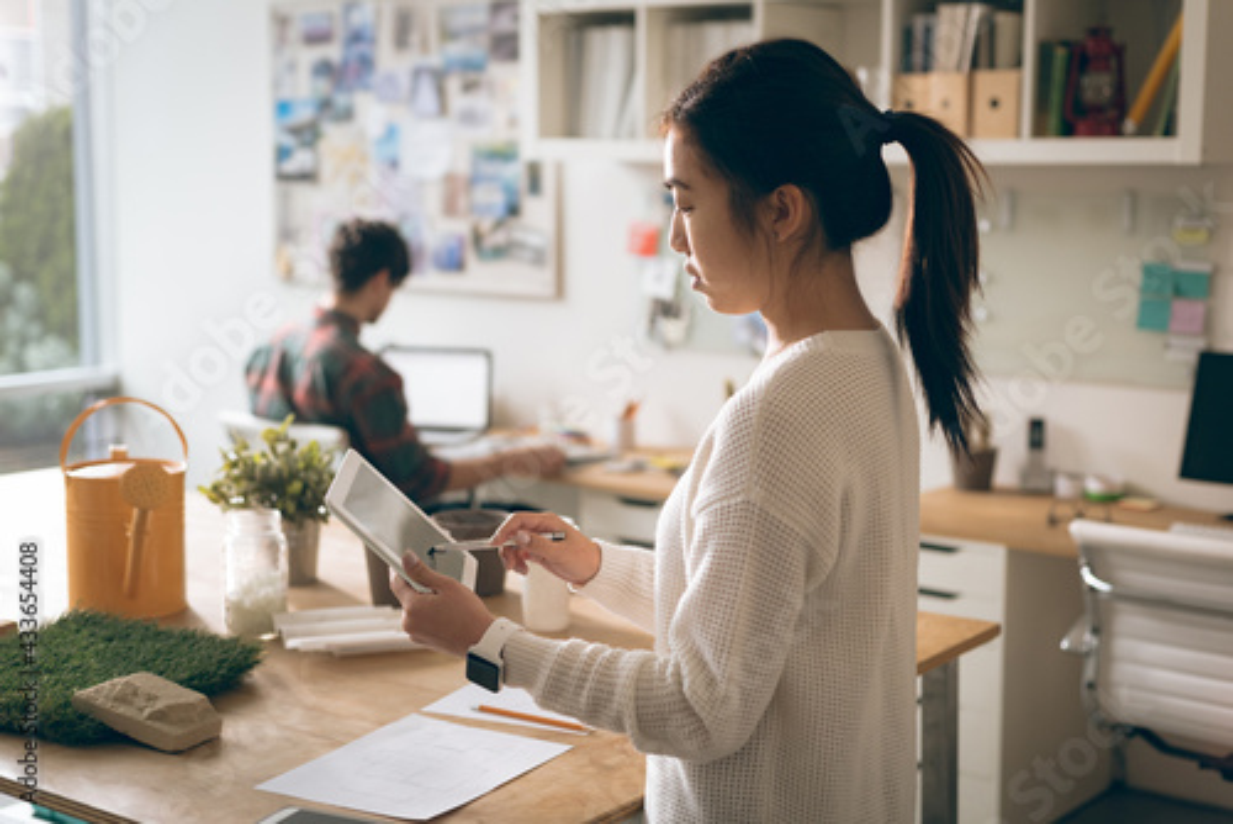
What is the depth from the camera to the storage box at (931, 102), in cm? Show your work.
Opposite edges: (891, 104), (970, 103)
True size across the view ≈ 17.9 cm
Size in the image = √((970 − 891)² + (104 − 103)²) = 79 px
Focal length ≈ 1520 px
Depth = focal length × true size ÷ size in the image = 1520 × 17.9 ÷ 79 = 344.4 cm
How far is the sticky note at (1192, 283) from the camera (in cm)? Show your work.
Opposite edges: (1172, 283), (1211, 283)
True size across the view ≈ 8.8 cm
Size in the image = 1211 − 1172 = 39 px
Depth = focal length × true size ÷ size in the image = 1520 × 8.8 ÷ 39 = 343.0 cm
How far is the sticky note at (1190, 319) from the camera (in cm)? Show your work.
Opposite edges: (1170, 317), (1206, 317)
True size across the view ≈ 8.5 cm
Size in the image = 1206 − 1170 = 36 px
Depth = focal length × true size ÷ size in the image = 1520 × 8.5 ÷ 36 = 358.9 cm
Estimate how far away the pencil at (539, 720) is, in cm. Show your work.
Opposite edges: (475, 706), (589, 729)
True size across the view ≈ 13.5 cm
Size in the image = √((589 − 475)² + (729 − 706)²) = 116 px
Depth = focal length × true size ÷ size in the image = 1520 × 13.5 ÷ 116 = 176.9 cm
